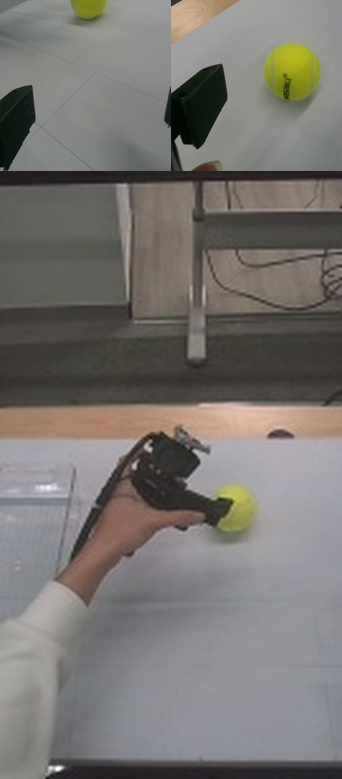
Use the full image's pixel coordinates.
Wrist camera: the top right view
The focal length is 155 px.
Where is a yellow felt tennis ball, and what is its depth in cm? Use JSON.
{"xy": [292, 70], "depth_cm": 15.2}
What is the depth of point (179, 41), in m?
0.23
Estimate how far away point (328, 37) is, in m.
0.25
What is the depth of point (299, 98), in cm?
17.3
